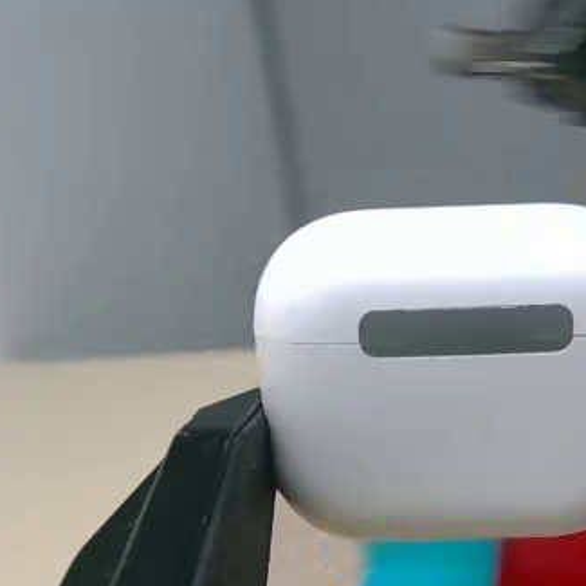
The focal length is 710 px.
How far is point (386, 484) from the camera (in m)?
0.089
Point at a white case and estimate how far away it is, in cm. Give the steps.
Location: (491, 421)
Edge pixels: (457, 208), (467, 536)
Span in the image = sqrt((467 - 457)^2 + (536 - 208)^2) = 328 px
Physical span: about 4.2 cm
Depth = focal length * physical span / span in the image = 710 * 4.2 / 328 = 9.1 cm
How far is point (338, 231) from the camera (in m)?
0.085
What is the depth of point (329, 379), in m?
0.085
